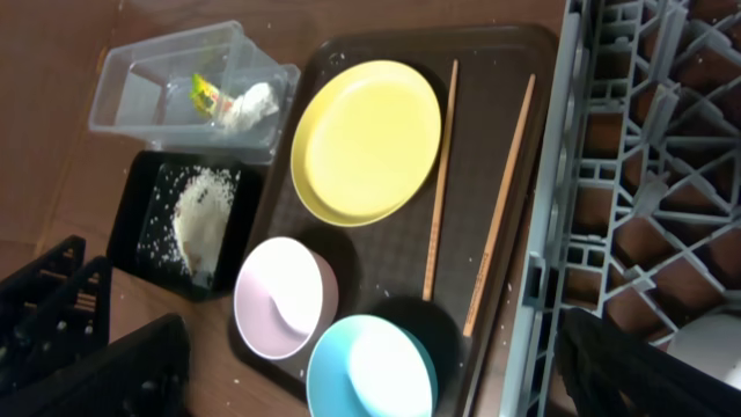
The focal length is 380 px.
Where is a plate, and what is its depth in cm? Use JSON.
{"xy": [365, 139], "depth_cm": 41.7}
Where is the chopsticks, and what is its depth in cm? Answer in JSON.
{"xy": [440, 187], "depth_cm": 35.7}
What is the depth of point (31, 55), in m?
0.757
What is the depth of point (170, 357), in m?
0.087
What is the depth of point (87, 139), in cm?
80.5
